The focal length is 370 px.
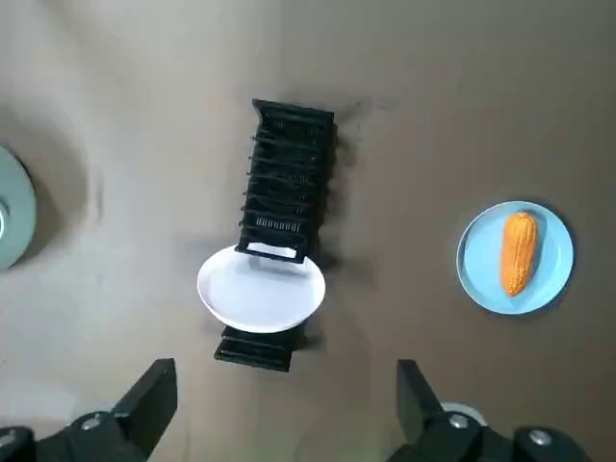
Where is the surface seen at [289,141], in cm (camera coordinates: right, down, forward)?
(-3.1, -14.4, 58.4)

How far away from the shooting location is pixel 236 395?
2.185ft

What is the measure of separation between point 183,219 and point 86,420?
22.27 inches

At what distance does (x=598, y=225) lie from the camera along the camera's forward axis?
60.5 cm

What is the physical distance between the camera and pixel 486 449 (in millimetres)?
91

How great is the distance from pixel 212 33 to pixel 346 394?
65.0 centimetres

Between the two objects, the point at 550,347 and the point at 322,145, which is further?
the point at 550,347

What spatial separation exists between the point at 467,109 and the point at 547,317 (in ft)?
1.225

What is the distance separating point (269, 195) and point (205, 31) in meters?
0.288

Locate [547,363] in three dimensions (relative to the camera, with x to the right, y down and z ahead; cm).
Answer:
(40.8, 22.4, 63.4)

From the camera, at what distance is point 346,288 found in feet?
2.083

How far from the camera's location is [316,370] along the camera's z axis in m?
0.654

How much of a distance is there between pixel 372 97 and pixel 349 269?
283 mm

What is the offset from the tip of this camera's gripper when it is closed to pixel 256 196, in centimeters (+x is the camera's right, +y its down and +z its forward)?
(-7.4, -11.1, 43.1)

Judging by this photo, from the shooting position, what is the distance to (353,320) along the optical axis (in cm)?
64.1

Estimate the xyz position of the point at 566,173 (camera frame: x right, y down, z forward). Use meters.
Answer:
(0.416, -0.095, 0.598)

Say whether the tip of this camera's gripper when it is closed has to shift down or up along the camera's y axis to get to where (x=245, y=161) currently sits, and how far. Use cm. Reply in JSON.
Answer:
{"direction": "up", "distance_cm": 17.3}

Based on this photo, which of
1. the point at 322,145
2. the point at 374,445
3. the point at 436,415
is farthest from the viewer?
the point at 374,445

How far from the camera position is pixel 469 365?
0.641 meters

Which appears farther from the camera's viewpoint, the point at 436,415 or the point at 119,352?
the point at 119,352

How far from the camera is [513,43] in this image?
57.9 cm

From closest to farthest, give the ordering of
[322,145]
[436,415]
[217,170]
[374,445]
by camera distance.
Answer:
[436,415], [322,145], [217,170], [374,445]

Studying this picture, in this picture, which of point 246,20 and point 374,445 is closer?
point 246,20

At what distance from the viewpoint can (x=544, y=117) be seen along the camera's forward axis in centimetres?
58.9

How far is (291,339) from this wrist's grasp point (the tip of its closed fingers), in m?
0.459

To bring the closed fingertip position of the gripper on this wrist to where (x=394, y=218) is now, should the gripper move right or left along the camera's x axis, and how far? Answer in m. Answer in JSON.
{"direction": "right", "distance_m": 0.149}

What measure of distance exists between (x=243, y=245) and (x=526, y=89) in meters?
0.510
